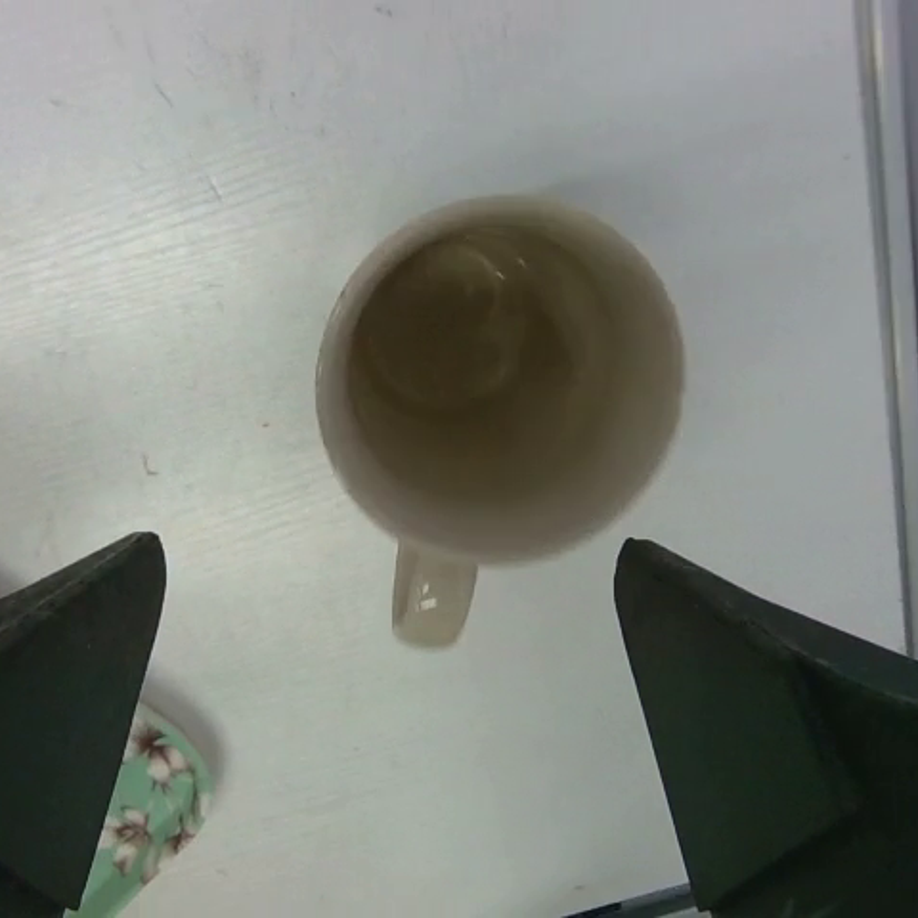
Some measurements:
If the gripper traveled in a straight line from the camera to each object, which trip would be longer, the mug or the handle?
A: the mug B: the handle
A
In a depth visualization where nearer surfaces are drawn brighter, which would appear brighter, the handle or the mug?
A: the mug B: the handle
B
